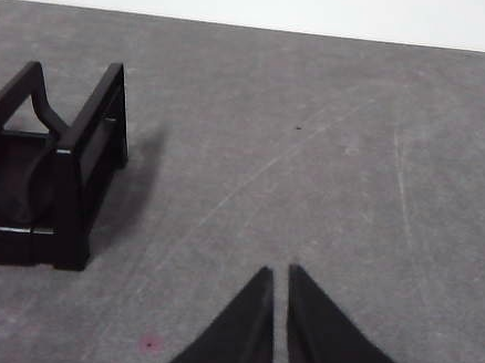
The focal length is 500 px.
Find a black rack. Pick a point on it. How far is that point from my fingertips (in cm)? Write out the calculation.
Where the fingertips would meet: at (283, 283), depth ≈ 12.3 cm
Black rack: at (8, 197), depth ≈ 27.8 cm
Forward = object depth - fingertip depth = 27.8 - 12.3 = 15.5 cm
Right of the fingertips ≈ -15.1 cm
Down from the fingertips ≈ -1.1 cm
Distance = sqrt(forward^2 + right^2 + down^2) = sqrt(15.5^2 + (-15.1)^2 + (-1.1)^2) = 21.7 cm
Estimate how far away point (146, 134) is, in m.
0.42
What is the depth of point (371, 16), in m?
0.71
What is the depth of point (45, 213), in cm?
29.3
